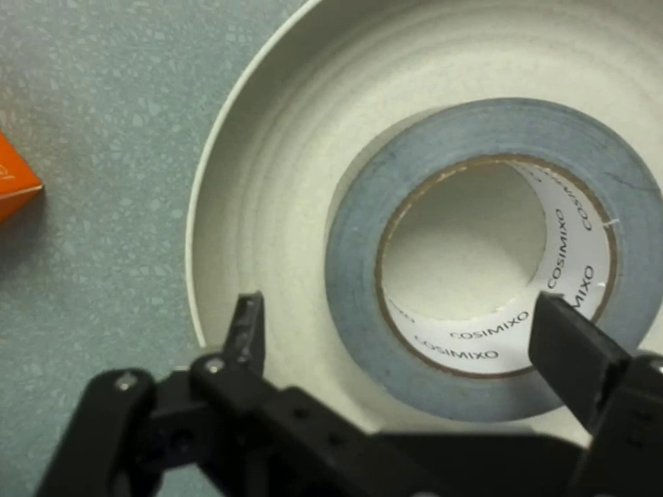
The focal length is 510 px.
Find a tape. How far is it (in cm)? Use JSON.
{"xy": [456, 353], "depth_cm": 20.6}
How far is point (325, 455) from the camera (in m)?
0.08
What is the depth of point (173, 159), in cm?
23.0
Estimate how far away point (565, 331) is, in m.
0.14
